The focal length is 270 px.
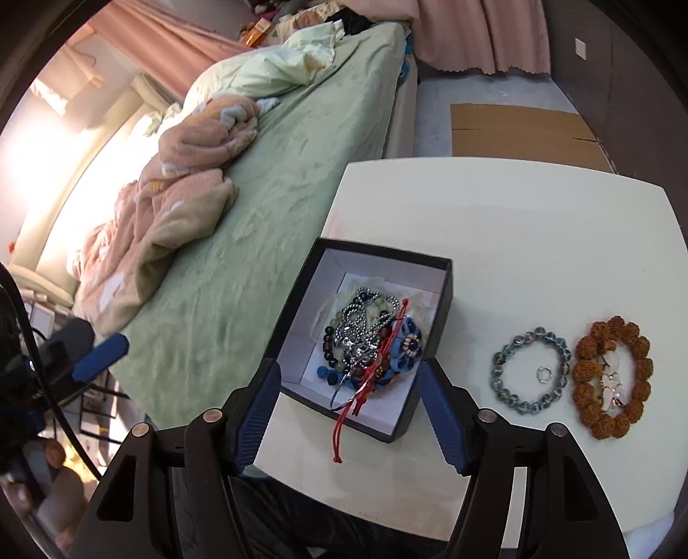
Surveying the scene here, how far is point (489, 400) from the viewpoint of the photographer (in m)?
0.159

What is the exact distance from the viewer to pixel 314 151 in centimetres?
36.5

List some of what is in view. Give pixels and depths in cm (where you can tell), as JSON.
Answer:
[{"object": "small silver ring", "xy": [544, 375]}, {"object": "brown bead bracelet", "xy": [585, 379]}, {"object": "red cord", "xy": [369, 379]}, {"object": "grey-blue bead bracelet", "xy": [499, 370]}, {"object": "black box", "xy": [443, 310]}, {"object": "white table", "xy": [538, 241], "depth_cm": 18.3}]

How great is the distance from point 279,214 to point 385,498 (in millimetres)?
329

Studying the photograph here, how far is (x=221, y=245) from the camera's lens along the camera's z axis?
35.0 centimetres

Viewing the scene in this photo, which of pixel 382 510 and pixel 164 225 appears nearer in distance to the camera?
pixel 382 510

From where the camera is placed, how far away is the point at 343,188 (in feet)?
0.971

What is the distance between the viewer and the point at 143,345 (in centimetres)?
36.2

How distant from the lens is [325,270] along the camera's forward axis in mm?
213

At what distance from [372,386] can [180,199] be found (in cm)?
39.9

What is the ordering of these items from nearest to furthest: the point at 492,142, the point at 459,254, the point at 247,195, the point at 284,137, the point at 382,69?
the point at 459,254, the point at 247,195, the point at 284,137, the point at 382,69, the point at 492,142

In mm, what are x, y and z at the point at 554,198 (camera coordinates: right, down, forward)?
(201, -95, 187)

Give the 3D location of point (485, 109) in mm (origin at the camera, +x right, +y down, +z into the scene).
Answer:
(620, -840, 853)

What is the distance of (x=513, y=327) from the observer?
0.561 feet

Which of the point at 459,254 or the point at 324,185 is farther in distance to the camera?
the point at 324,185

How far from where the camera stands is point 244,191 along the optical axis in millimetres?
391

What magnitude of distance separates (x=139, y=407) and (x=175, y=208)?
0.341 metres

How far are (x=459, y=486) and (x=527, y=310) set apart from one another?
14.1cm
